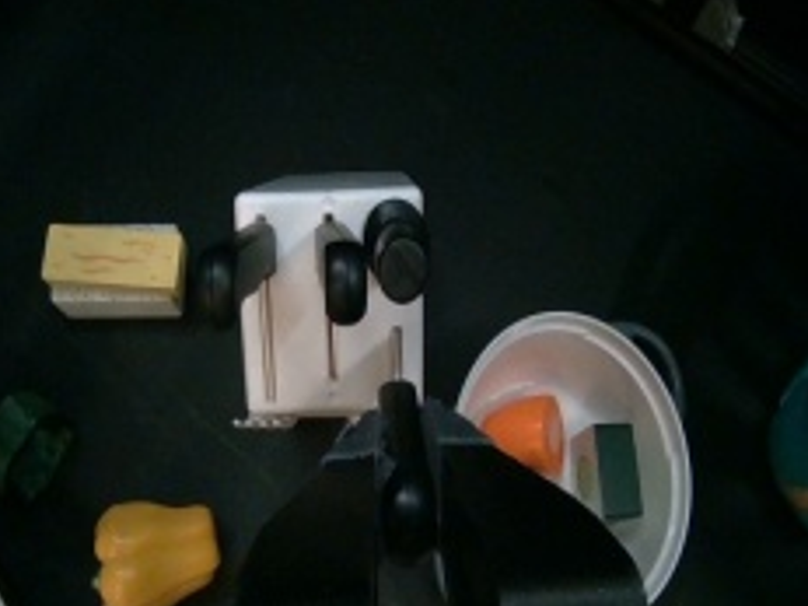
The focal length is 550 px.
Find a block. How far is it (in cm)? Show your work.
Location: (603, 457)
Endpoints: (574, 478), (636, 467)
Apparent size = √((636 - 574)² + (478 - 467)²) = 63 px
True size ≈ 3.3 cm
Distance = focal length · true size / apparent size = 550 · 3.3 / 63 = 28.8 cm
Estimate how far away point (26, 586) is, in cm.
31.0
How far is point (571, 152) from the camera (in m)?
0.370
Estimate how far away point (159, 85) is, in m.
0.388
